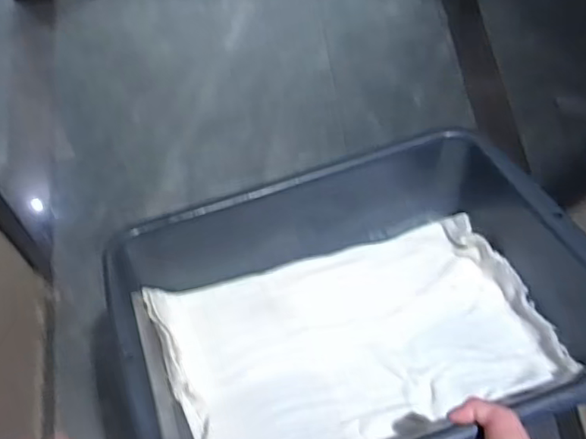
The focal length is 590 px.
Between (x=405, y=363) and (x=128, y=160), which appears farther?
(x=128, y=160)

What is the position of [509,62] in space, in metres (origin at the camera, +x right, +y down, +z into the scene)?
(0.623, -0.461, 1.849)

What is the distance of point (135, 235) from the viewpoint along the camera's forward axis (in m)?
0.70

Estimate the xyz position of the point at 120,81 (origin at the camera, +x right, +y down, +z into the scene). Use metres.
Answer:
(-0.492, -0.393, 1.645)

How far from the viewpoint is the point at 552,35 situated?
1.82 meters

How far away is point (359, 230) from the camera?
0.87 meters

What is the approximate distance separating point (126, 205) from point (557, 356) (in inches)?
43.29

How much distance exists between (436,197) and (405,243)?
0.259 feet

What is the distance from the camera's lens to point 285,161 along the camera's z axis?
1681 millimetres

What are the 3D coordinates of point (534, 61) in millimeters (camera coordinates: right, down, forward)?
(682, -452, 1817)

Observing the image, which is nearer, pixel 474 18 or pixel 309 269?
pixel 309 269

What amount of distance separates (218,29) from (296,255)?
114.6 centimetres

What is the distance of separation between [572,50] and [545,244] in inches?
49.52

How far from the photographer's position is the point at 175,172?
5.141 feet

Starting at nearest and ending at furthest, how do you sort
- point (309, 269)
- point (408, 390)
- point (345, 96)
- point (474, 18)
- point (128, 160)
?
point (408, 390), point (309, 269), point (128, 160), point (345, 96), point (474, 18)

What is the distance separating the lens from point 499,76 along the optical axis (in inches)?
73.17

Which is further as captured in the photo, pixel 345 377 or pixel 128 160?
pixel 128 160

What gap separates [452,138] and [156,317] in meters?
0.44

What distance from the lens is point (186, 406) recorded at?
2.300 feet

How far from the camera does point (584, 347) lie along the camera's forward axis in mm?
693

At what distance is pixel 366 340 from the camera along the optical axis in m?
0.77

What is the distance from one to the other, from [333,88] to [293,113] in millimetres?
149

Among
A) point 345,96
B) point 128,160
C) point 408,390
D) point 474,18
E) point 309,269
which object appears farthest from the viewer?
point 474,18
